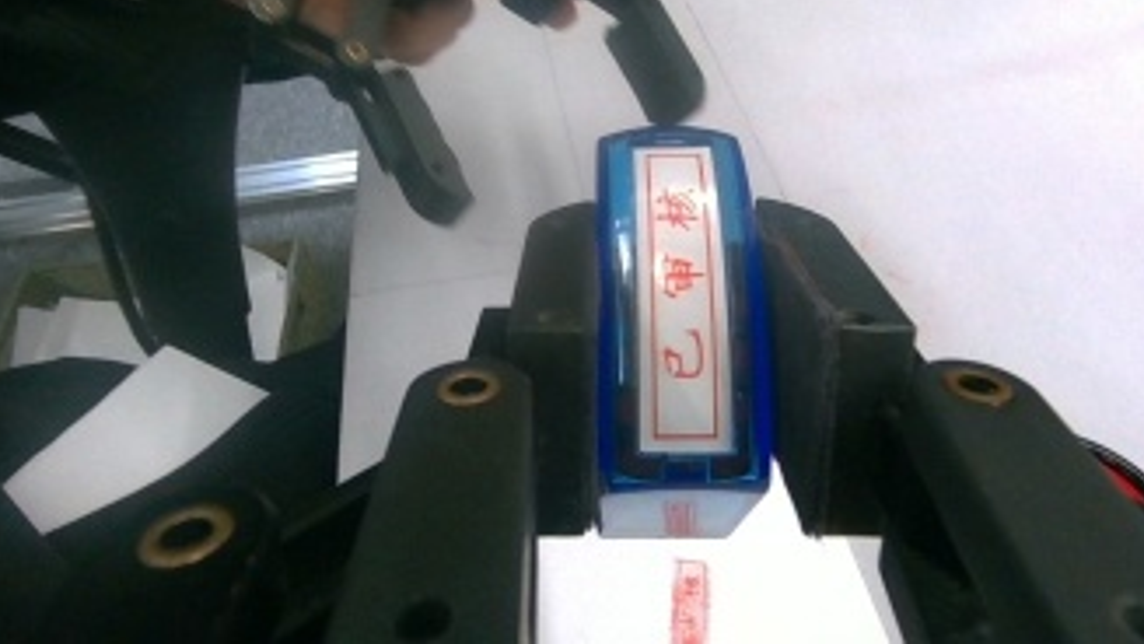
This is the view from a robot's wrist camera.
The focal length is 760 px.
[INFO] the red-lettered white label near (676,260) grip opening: 0.010 meters
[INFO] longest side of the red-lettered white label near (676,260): 0.037 meters
